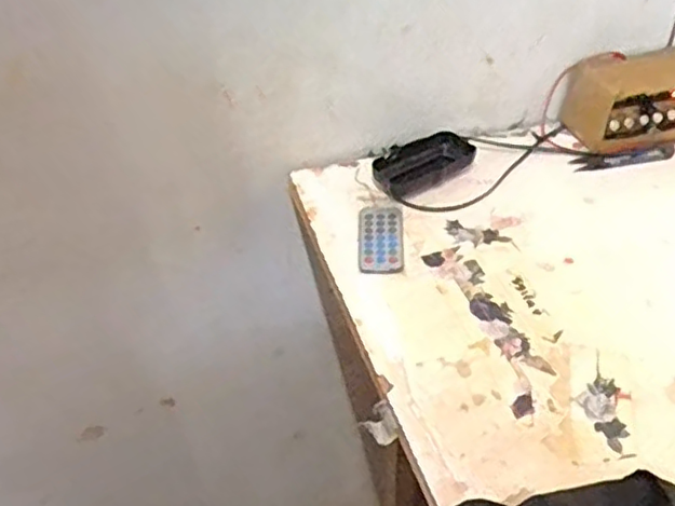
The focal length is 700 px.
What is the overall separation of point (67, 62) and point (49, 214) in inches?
6.19

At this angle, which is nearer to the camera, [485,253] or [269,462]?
[485,253]

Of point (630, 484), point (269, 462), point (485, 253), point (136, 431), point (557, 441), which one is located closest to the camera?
point (630, 484)

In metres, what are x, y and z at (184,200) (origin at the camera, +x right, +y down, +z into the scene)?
(-0.161, -0.056, 0.750)

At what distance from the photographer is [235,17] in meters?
0.621

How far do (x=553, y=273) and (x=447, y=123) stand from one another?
8.78 inches

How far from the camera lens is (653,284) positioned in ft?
1.949

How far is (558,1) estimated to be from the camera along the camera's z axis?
0.694 metres

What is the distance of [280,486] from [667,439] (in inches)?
29.03

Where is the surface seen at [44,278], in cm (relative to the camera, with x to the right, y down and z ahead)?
(-30.5, 2.7, 75.5)

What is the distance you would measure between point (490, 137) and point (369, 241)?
0.211 meters

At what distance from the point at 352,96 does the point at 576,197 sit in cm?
24.4

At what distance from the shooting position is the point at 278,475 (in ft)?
3.566

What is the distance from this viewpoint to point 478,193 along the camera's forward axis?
0.694m

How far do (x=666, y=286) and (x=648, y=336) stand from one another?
0.208 ft

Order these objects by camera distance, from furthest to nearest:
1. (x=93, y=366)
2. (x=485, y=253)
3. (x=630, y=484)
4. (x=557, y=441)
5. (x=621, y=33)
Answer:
(x=93, y=366) → (x=621, y=33) → (x=485, y=253) → (x=557, y=441) → (x=630, y=484)

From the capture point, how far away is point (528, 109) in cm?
76.7

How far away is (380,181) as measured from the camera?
2.302 ft

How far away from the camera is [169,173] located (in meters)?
0.733

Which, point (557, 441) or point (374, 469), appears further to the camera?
point (374, 469)

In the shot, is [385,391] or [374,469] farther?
[374,469]

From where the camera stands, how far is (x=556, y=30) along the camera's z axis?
715mm

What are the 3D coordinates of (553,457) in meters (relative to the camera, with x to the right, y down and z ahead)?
(0.149, 0.142, 0.478)
